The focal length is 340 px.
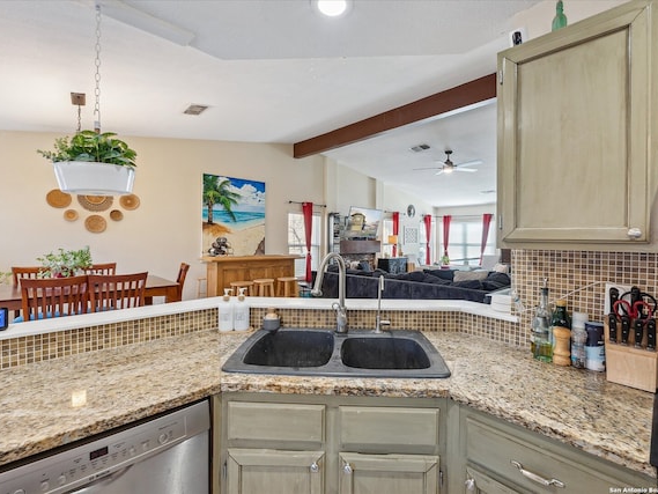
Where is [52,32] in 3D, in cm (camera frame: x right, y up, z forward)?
(-181, 141, 229)

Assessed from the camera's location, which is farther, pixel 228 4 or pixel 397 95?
pixel 397 95

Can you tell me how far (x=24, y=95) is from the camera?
3246mm

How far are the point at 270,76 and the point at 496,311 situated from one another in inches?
108

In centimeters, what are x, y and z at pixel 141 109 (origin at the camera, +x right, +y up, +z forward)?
(-201, 148, 372)

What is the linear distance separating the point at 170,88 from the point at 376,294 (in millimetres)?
3449

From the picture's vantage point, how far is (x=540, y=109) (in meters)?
1.16

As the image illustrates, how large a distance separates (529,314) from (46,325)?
1.99 m

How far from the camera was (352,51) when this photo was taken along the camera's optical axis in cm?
197

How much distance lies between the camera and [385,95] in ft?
12.4

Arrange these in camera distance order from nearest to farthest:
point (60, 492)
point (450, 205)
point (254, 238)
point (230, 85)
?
point (60, 492) < point (230, 85) < point (254, 238) < point (450, 205)

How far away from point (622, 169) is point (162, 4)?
204cm

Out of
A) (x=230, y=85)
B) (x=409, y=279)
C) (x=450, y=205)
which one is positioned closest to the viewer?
(x=230, y=85)

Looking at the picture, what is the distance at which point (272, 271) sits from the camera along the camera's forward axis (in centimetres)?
506

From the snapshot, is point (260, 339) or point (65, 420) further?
point (260, 339)

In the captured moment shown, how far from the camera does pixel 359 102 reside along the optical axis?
13.0 feet

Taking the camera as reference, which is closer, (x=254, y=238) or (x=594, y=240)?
(x=594, y=240)

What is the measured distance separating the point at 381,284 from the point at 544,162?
32.1 inches

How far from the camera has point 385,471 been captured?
1.09 meters

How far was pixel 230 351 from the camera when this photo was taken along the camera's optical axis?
1.44 metres

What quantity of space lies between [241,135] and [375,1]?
12.9ft

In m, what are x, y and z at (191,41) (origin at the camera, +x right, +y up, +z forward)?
(-0.78, 1.17, 1.96)

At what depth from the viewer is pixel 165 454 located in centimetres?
104
